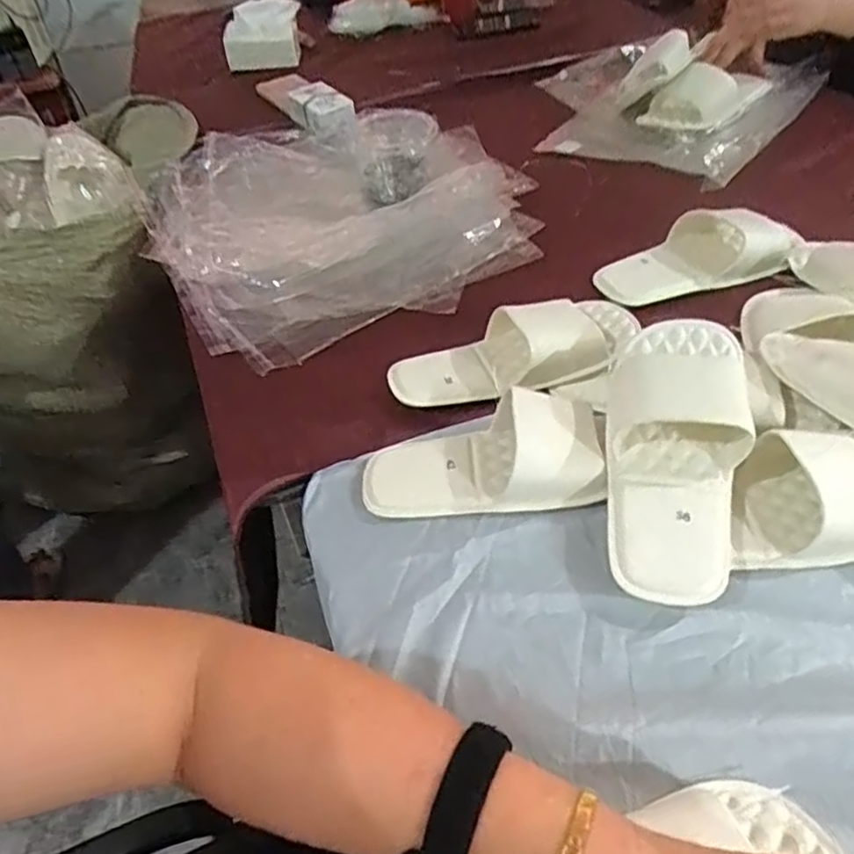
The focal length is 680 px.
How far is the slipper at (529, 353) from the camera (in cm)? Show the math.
Edge pixels: (387, 376), (640, 324)
Real span parallel to the image plane ≈ 24.1 cm
Apparent span = √((640 − 387)² + (376 − 324)²) = 258 px
Depth = focal length × real span ÷ apparent span = 680 × 24.1 ÷ 258 = 63.5 cm
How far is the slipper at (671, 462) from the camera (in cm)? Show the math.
Edge pixels: (680, 319), (680, 606)
Real span parallel to the image plane ≈ 21.3 cm
Apparent span = 606 − 319 = 287 px
Depth = focal length × real span ÷ apparent span = 680 × 21.3 ÷ 287 = 50.5 cm
